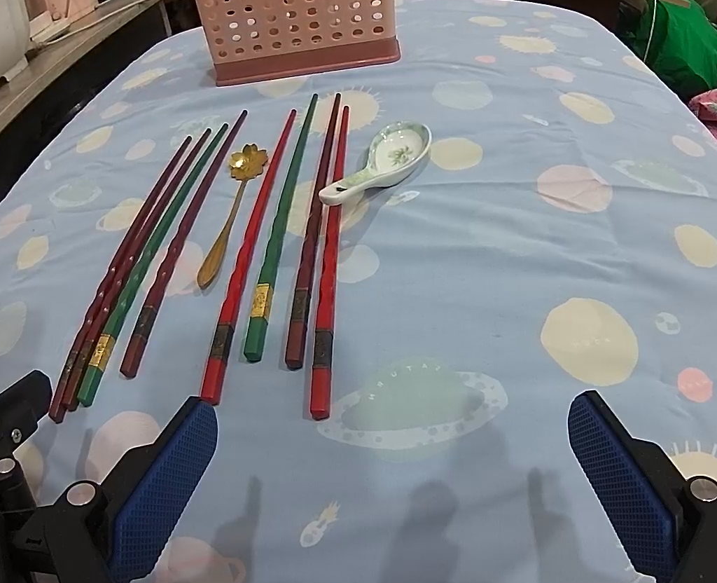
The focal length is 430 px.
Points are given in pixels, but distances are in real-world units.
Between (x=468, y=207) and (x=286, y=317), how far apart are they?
0.115m

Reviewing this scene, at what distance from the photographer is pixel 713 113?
69.5cm

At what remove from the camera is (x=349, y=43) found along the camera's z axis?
35.2 centimetres

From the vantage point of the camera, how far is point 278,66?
1.203 feet

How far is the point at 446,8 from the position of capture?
47.7cm

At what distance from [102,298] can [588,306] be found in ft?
0.859

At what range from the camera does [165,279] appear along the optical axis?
0.739ft

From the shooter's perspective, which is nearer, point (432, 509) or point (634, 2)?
point (432, 509)

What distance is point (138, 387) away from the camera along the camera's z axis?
0.188m

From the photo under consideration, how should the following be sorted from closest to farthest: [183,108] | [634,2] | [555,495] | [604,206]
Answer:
[555,495] < [604,206] < [183,108] < [634,2]

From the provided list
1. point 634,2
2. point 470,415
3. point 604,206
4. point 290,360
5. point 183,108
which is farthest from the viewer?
point 634,2

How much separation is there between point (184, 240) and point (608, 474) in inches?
9.47

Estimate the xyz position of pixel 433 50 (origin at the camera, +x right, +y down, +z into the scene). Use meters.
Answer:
(0.069, -0.235, 0.374)

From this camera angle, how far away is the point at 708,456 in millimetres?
130

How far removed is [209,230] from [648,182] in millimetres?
282

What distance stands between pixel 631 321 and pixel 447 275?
9.4 centimetres

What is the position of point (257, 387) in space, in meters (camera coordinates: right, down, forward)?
(-0.044, 0.042, 0.182)

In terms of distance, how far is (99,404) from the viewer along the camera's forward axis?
184 millimetres

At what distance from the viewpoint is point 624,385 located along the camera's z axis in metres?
0.158

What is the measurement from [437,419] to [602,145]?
228 mm

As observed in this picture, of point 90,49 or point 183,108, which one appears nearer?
point 183,108

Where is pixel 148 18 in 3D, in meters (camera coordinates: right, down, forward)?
(-0.428, -0.529, 0.660)
